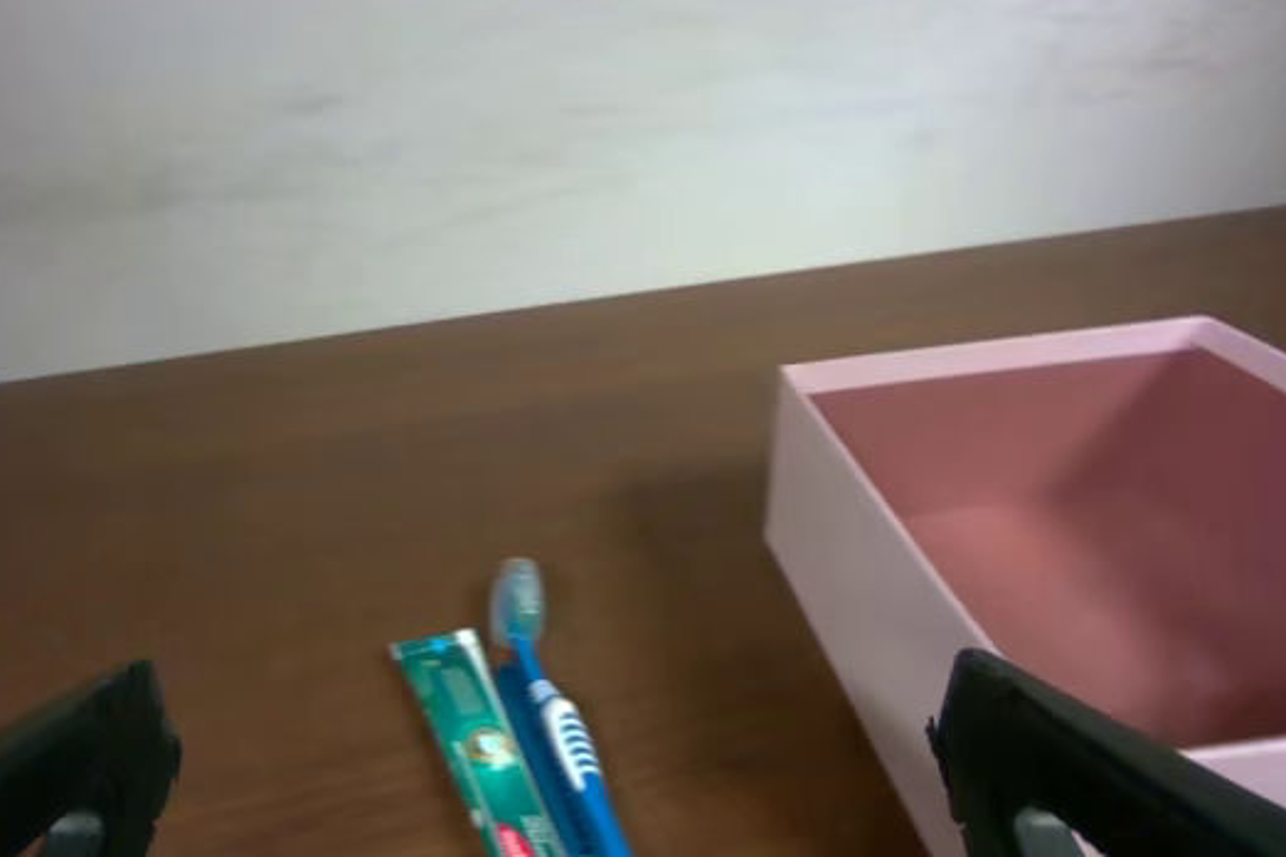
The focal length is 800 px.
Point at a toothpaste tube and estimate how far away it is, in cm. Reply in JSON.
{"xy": [442, 661], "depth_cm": 31.3}
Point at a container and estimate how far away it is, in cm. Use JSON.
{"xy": [1060, 496], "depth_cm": 38.8}
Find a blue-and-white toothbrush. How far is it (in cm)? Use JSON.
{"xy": [518, 587], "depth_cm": 32.9}
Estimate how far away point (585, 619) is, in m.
0.341
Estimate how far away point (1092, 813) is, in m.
0.070
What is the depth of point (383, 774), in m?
0.283
